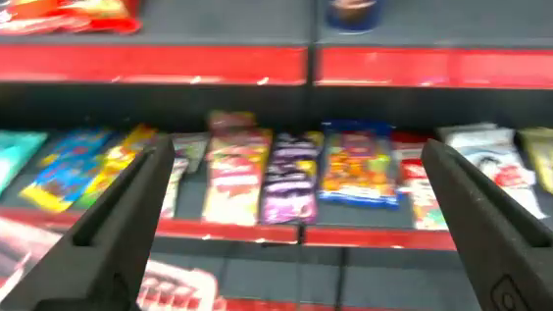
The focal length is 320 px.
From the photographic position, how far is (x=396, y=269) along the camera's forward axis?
99.0 cm

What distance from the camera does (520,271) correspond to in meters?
0.073

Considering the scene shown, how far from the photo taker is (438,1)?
39.6 cm

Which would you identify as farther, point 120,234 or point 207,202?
point 207,202

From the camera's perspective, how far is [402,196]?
2.235 feet

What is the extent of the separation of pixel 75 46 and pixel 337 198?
0.510m

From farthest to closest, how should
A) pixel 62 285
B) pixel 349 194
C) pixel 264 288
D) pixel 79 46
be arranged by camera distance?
pixel 264 288
pixel 349 194
pixel 79 46
pixel 62 285

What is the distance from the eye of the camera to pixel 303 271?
3.252 ft

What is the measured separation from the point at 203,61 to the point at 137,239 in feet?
0.972

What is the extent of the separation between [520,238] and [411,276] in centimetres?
103.1

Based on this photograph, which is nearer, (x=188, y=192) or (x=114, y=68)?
(x=114, y=68)

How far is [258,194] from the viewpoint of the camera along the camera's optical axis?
2.246ft

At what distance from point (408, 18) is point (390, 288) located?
2.757 feet

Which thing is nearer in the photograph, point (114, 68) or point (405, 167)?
point (114, 68)

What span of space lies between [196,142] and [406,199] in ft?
1.657

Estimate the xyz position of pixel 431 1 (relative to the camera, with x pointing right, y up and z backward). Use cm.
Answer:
(19.2, 19.0, -39.7)

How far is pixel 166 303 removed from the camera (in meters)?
0.421

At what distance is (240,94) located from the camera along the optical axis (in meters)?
0.766

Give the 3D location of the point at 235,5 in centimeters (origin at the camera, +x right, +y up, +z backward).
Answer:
(-5.2, 19.2, -41.4)

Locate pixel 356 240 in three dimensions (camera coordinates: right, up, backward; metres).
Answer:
(0.166, -0.176, -0.653)

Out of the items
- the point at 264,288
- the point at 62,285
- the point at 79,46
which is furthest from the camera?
the point at 264,288

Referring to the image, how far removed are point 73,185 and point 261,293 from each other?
1.942ft

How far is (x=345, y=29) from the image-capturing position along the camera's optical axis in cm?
35.3
